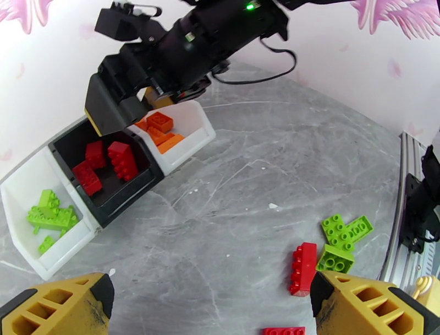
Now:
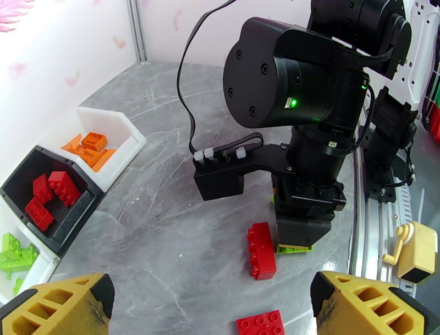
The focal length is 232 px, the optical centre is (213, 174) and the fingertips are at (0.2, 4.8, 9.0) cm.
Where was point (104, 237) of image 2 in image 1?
[154, 219]
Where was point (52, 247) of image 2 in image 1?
[98, 216]
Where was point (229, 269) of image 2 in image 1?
[270, 279]
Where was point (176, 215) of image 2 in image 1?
[231, 215]
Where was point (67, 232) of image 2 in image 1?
[118, 206]
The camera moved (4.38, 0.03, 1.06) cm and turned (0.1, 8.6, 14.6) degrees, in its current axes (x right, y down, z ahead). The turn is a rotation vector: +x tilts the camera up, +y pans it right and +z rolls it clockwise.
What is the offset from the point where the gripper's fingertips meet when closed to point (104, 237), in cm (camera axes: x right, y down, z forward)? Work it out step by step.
Match in image 1: (154, 219)
Lens distortion: too large to triangulate
Depth by eye ~ 29.8 cm
Right of the camera ~ -15.7 cm
Down from the camera ~ 9.0 cm
From the fingertips = (right, down, depth) - fingertips = (-15.7, 9.0, 29.8) - (0.2, 4.8, 9.0) = (-15.9, 4.2, 20.8) cm
Is that point where the fingertips would close? no
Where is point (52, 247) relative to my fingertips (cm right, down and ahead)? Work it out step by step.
Match in image 1: (98, 216)
Lens distortion: too large to triangulate
Depth by eye ~ 23.9 cm
Right of the camera ~ -21.6 cm
Down from the camera ~ 9.7 cm
From the fingertips = (right, down, depth) - fingertips = (-21.6, 9.7, 23.9) - (0.2, 4.8, 9.0) = (-21.8, 4.9, 14.9) cm
Is that point where the fingertips would close? no
